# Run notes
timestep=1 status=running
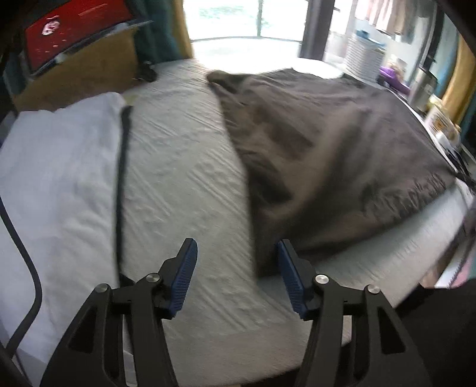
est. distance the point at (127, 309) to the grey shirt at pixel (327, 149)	20 centimeters
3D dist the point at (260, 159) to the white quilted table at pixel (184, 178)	7 centimeters
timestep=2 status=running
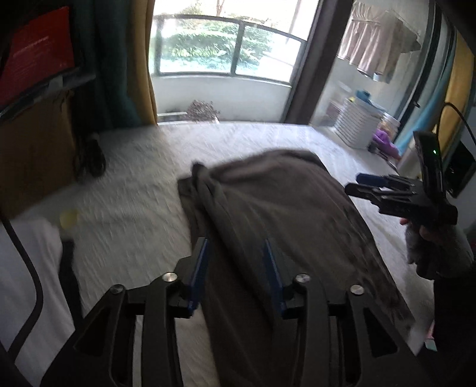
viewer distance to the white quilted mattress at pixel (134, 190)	21 centimeters
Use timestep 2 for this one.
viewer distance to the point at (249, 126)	38 centimeters
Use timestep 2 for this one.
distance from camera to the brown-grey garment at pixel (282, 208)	21 centimeters
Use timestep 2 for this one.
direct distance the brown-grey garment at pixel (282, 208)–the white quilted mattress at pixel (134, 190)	19 centimeters
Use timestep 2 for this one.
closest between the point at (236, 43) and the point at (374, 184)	the point at (374, 184)
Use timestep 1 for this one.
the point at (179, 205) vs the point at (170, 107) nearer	the point at (179, 205)
